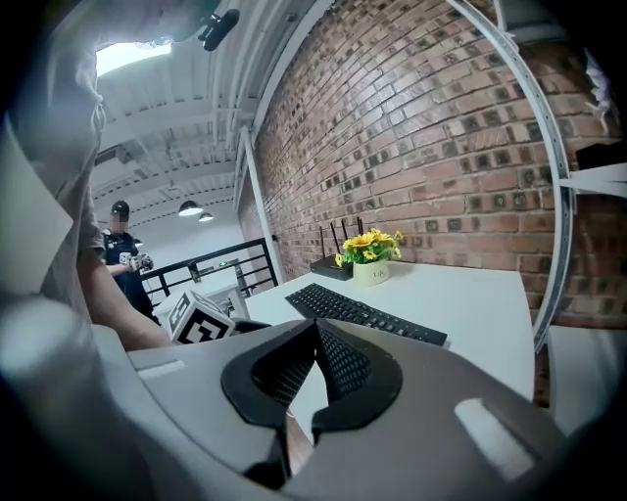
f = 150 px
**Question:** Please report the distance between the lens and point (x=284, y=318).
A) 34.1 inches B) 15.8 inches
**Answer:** B)

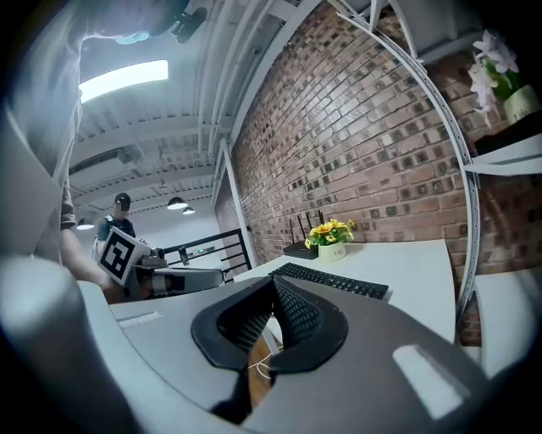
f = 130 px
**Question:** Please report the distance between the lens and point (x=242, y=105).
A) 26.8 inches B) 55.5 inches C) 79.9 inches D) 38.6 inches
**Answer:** B)

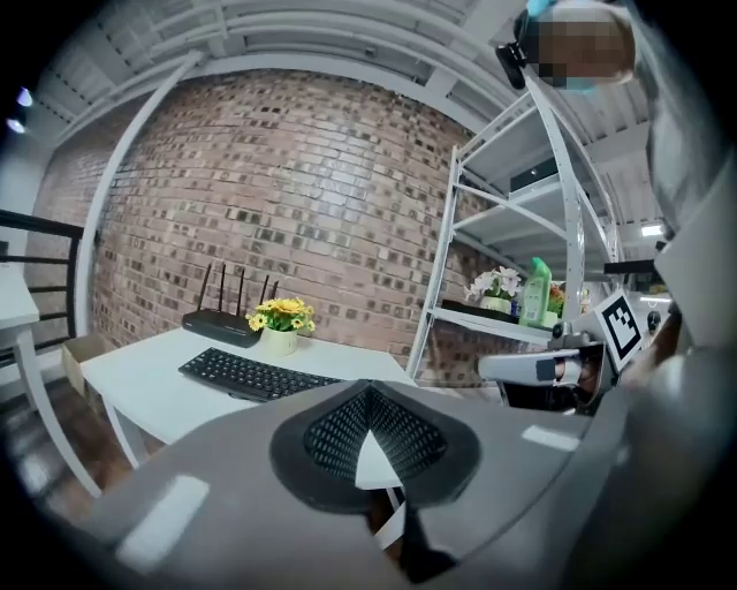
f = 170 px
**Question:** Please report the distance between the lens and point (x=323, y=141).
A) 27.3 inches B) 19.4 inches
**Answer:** A)

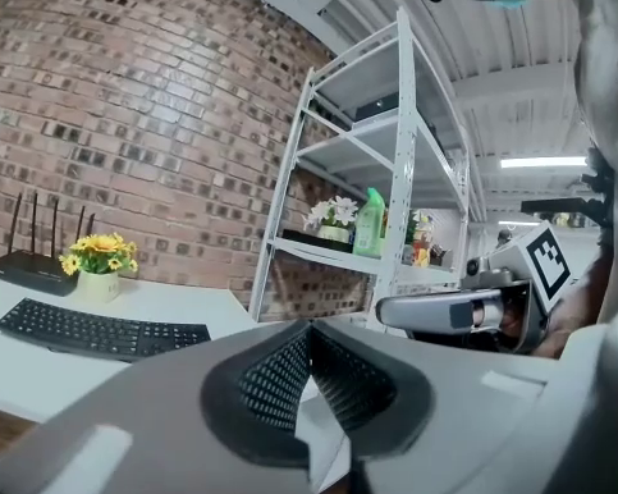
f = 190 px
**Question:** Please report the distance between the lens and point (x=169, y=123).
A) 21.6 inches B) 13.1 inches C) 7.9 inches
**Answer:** A)

